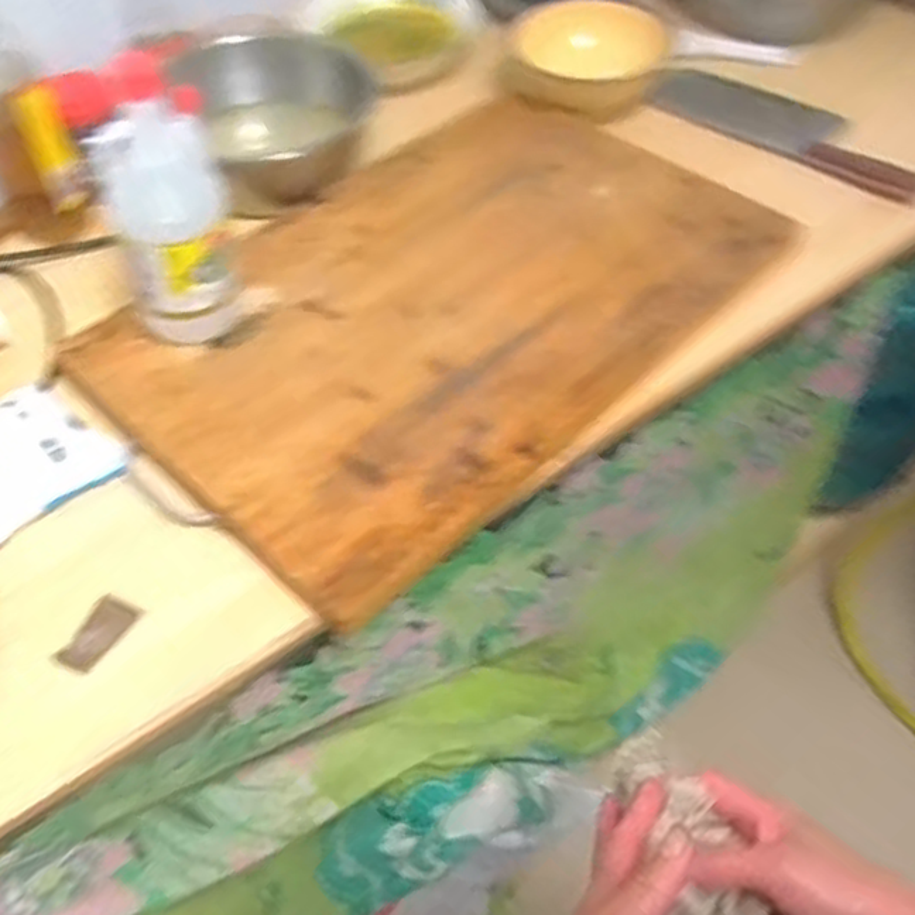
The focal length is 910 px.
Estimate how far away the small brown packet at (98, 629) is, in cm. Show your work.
Edge pixels: (125, 601), (69, 670)
True size: about 6.0 cm
Size in pixels = sqrt((125 - 69)^2 + (670 - 601)^2) = 89 px
Distance from the camera = focal length * true size / size in pixels = 910 * 6.0 / 89 = 61.3 cm
